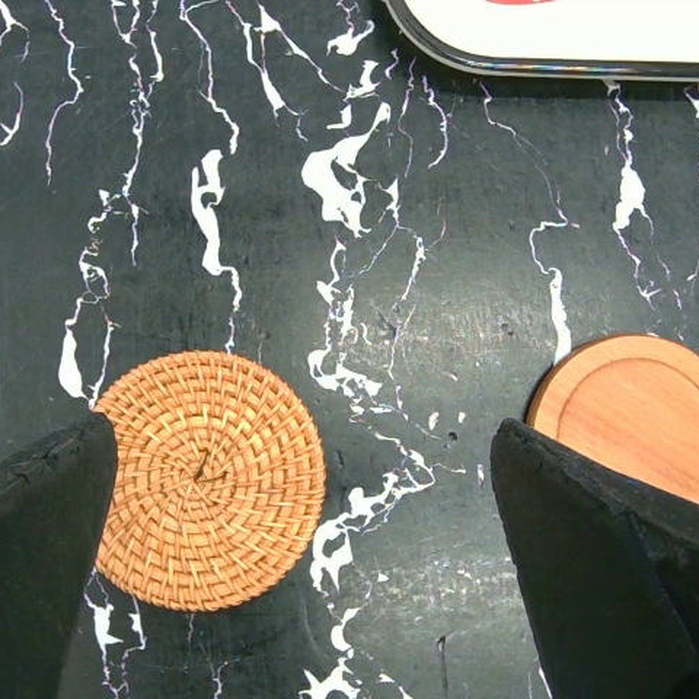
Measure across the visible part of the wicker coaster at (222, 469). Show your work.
Actual size ~ 9.7 cm
Edge pixels: (210, 352), (212, 609)
Size in the image = sqrt((212 - 210)**2 + (609 - 352)**2) = 257 px
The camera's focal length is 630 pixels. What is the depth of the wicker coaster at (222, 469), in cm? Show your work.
Distance = focal length * actual size / size in the image = 630 * 9.7 / 257 = 23.8 cm
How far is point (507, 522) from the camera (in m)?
0.138
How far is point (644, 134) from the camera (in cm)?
26.9
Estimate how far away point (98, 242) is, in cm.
25.3
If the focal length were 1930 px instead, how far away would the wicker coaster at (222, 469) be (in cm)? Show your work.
Distance = focal length * actual size / size in the image = 1930 * 9.7 / 257 = 72.8 cm
